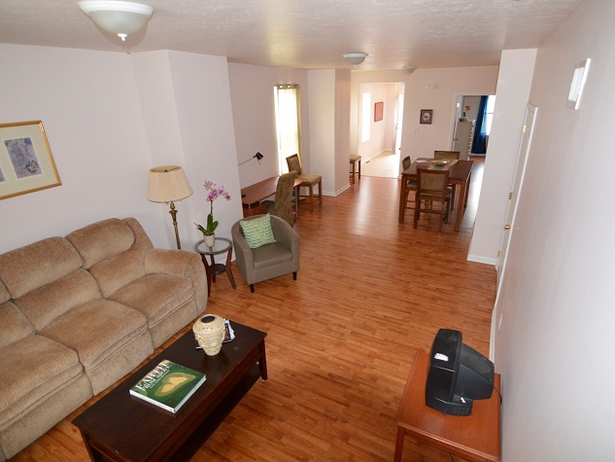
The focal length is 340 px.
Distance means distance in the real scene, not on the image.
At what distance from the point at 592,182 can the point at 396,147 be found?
1210cm

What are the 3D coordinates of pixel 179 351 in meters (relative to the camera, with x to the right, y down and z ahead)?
(-0.94, 0.88, 2.54)

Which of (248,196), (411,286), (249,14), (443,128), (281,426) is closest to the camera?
(249,14)

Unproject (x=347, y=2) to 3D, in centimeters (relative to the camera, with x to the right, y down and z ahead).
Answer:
(20, -111, 166)

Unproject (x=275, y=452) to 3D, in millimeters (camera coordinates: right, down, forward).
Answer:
(-205, 1441, 2234)

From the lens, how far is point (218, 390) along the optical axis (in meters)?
2.28

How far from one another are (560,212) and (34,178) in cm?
385

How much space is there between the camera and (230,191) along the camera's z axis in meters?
4.62

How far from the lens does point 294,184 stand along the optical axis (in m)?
5.88

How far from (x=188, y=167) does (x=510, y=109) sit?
3731 millimetres

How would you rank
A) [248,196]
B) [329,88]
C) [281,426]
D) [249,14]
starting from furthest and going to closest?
[329,88] → [248,196] → [281,426] → [249,14]

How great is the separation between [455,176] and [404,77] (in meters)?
4.16

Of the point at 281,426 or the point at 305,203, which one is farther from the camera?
the point at 305,203

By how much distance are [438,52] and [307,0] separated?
2.87 m

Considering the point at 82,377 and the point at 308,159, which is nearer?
the point at 82,377

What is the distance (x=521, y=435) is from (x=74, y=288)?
3316mm

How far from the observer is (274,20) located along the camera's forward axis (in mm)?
2063

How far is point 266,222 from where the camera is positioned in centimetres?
423

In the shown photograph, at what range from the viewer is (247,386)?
102 inches

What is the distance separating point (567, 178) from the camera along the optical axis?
1371mm

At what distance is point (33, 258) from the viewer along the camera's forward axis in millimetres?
2838

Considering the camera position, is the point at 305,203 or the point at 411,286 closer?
the point at 411,286

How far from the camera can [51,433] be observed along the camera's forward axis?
8.03 feet
